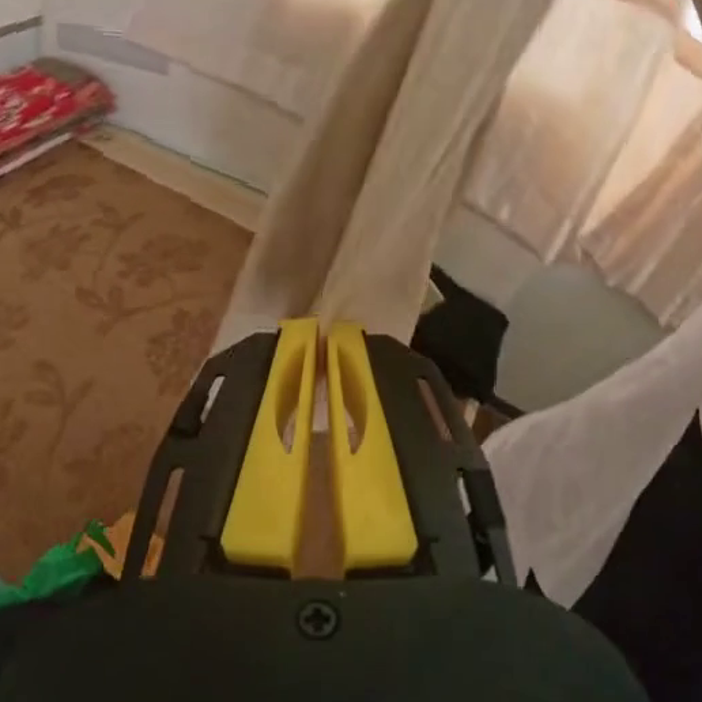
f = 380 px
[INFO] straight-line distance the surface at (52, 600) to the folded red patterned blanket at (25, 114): 56.2 inches.
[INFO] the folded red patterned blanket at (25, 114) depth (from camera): 33.3 inches.
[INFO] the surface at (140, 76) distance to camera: 40.3 inches.
